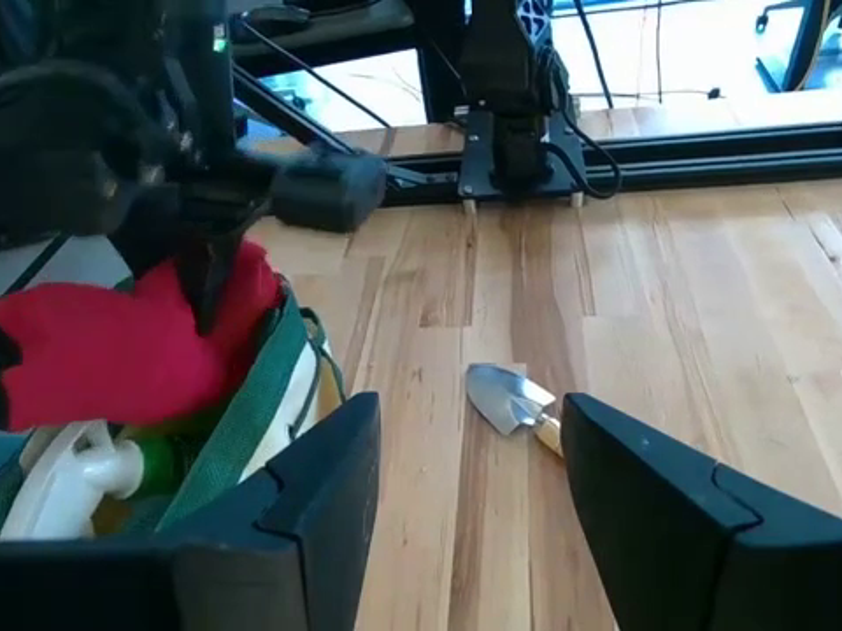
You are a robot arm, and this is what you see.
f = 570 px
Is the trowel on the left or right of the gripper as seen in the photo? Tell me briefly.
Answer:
From what I can see, right.
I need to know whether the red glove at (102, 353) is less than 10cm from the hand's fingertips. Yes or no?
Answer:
no
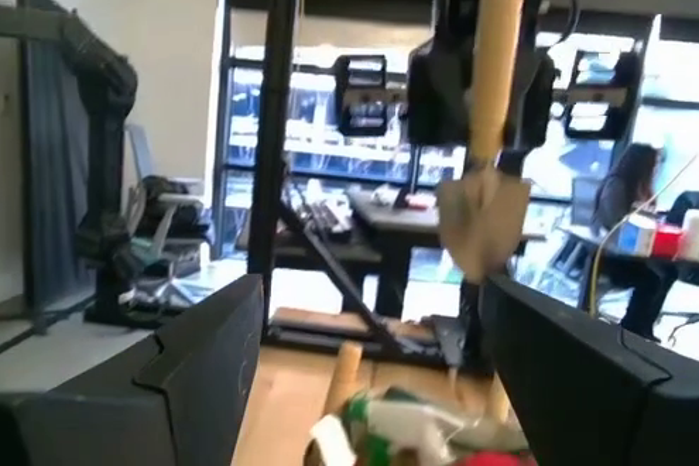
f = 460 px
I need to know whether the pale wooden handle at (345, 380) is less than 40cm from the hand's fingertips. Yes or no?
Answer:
yes
